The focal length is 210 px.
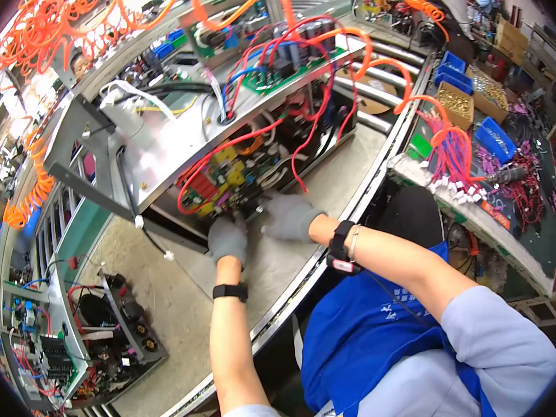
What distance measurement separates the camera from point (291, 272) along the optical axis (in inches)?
17.15

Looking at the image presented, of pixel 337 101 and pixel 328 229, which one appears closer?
pixel 328 229

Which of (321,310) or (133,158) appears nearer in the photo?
(133,158)

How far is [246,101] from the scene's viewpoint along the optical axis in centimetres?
27.8

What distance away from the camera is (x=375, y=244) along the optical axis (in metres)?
0.292

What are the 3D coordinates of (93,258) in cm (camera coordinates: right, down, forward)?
(-68.7, 19.7, 56.4)

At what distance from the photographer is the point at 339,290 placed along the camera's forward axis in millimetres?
499

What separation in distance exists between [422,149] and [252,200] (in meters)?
0.448

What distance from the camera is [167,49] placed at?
1097 millimetres

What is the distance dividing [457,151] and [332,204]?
0.395 metres

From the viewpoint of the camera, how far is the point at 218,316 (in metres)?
0.308

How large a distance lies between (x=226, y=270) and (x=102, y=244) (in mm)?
593

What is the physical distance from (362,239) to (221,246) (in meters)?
0.243

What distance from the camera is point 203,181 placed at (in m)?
0.323

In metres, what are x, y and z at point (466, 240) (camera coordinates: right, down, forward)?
(0.756, 0.141, 0.605)

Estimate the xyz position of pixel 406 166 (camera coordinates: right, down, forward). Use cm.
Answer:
(31.1, -9.9, 44.1)

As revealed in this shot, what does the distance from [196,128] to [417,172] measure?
482 millimetres

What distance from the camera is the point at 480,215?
358 millimetres

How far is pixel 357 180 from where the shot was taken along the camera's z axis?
1.591ft

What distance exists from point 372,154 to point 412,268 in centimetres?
34.6
